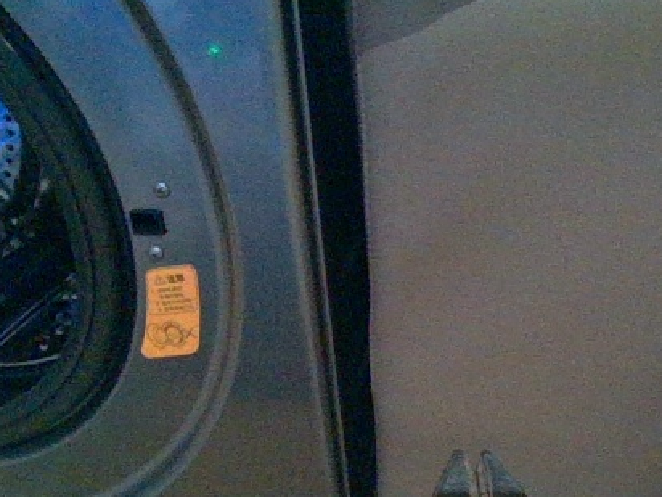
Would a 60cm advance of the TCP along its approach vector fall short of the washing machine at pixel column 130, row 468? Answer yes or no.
no
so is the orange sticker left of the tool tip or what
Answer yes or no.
yes
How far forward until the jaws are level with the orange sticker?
23.0cm
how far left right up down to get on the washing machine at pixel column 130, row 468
left by 18.8cm, down by 22.2cm
